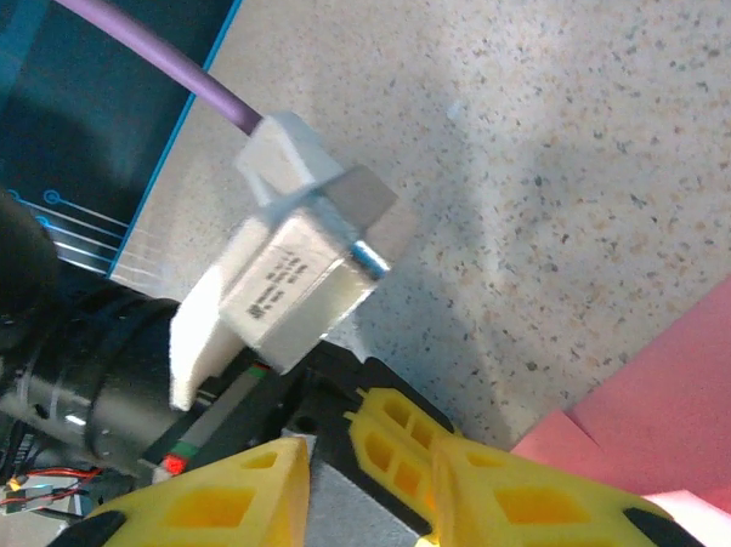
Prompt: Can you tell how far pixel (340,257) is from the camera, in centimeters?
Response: 9.6 centimeters

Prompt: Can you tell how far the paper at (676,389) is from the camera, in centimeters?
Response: 13.4 centimeters

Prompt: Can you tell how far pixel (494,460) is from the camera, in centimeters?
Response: 7.8 centimeters

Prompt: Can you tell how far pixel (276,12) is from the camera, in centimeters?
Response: 48.7 centimeters

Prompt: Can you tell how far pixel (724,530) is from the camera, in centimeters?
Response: 11.6 centimeters

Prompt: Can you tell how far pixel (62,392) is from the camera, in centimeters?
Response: 14.5 centimeters

